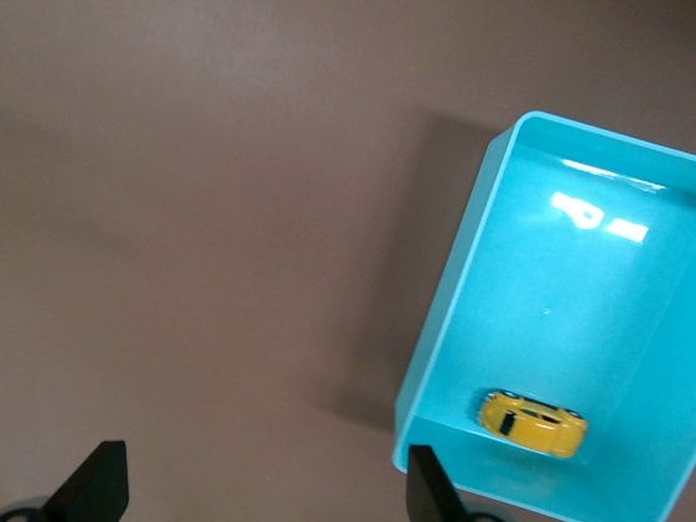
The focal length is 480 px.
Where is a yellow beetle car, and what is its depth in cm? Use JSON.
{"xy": [534, 424], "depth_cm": 47.8}
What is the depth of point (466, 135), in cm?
45.8
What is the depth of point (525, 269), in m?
0.477
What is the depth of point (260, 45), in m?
0.459
